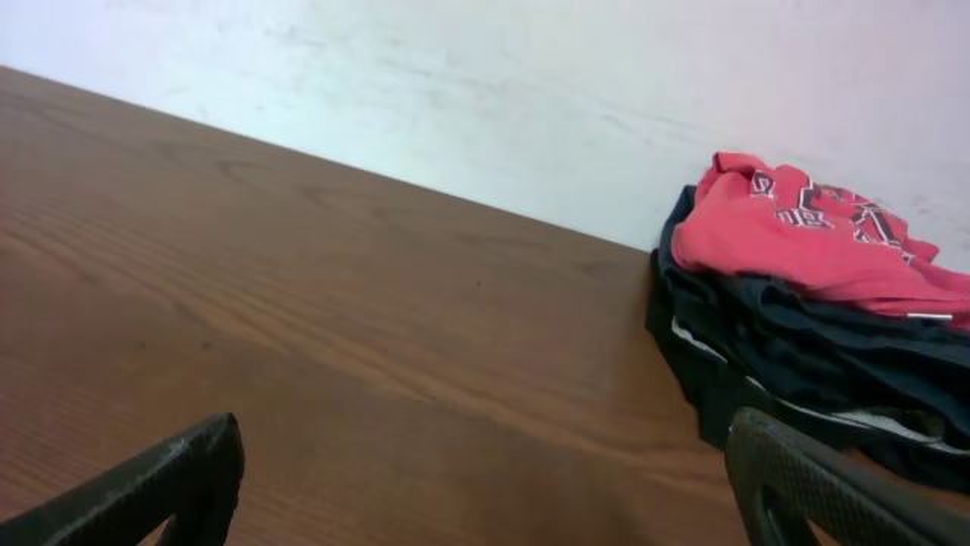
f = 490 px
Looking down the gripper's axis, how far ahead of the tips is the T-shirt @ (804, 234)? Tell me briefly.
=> 28.5 cm forward.
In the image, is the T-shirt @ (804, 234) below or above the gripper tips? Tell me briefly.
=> The T-shirt @ (804, 234) appears above the gripper tips in the image.
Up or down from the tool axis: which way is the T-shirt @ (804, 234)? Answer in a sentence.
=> You'd move down.
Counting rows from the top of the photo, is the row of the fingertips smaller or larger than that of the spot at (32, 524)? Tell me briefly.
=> The row number is smaller for the fingertips.
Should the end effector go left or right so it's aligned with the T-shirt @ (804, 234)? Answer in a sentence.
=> I'm going with right.
